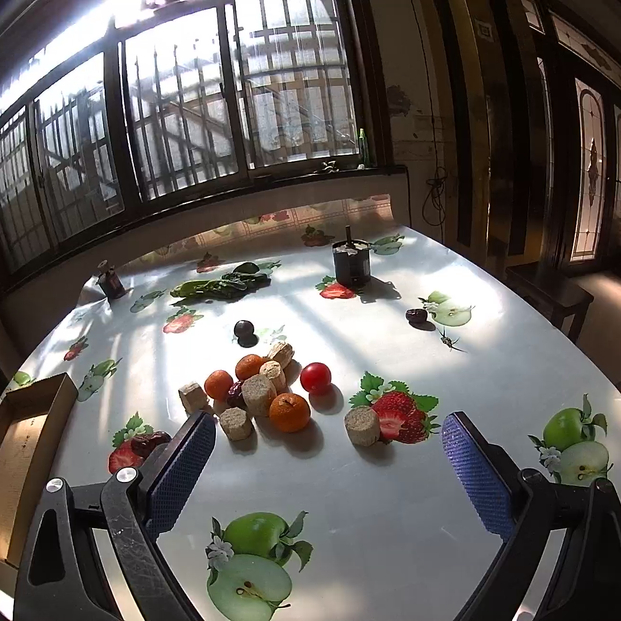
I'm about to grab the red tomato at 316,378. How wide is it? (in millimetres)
Maybe 29 millimetres.
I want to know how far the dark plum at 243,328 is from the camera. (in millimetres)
362 millimetres or so.
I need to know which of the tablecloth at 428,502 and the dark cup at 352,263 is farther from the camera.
It's the dark cup.
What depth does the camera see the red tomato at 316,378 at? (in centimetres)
About 26.5 centimetres.
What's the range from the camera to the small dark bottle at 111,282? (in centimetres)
Roughly 59.3 centimetres from the viewpoint.
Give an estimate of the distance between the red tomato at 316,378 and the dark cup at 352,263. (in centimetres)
The distance is about 22.7 centimetres.
